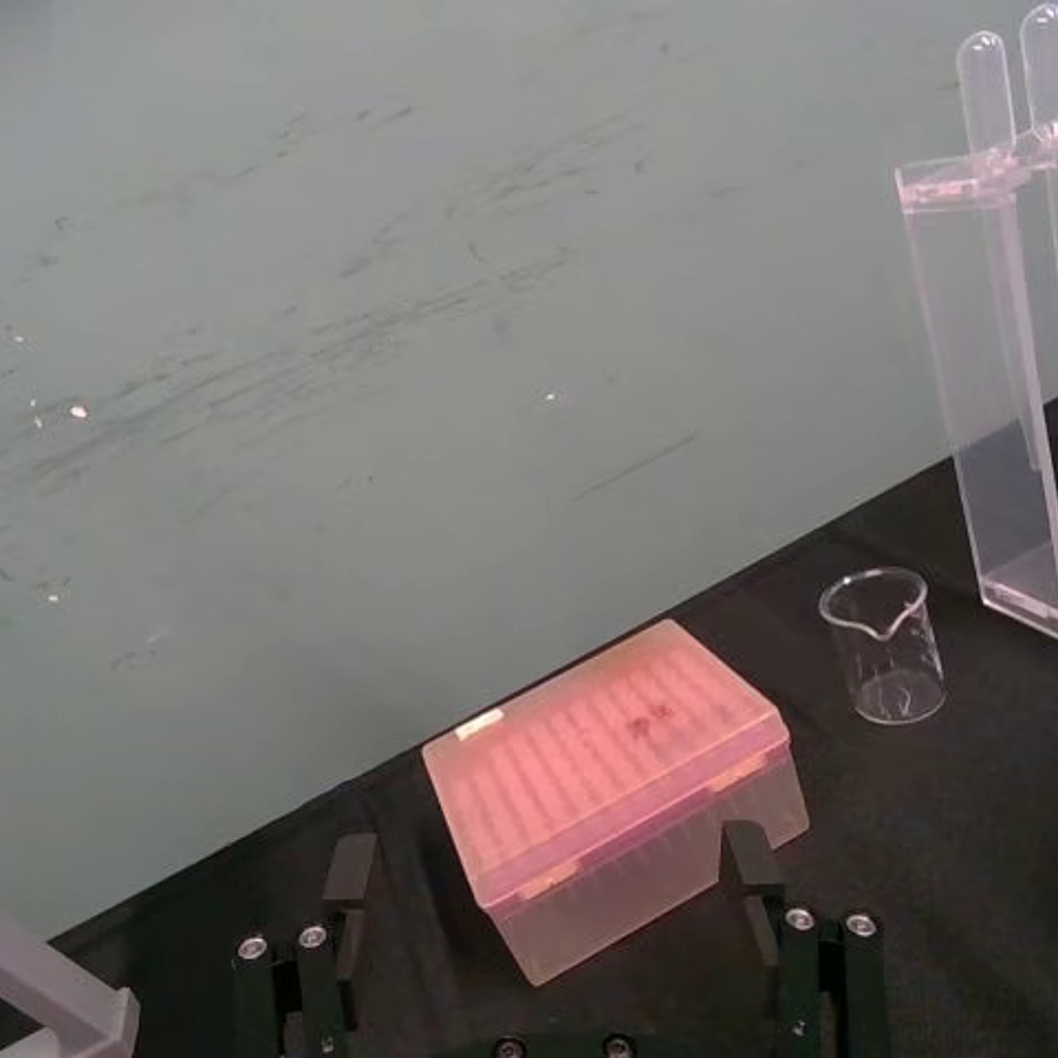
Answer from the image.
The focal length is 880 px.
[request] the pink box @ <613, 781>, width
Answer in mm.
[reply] I'd estimate 117 mm.
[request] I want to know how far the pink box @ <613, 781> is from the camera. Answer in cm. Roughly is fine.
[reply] Around 30 cm.
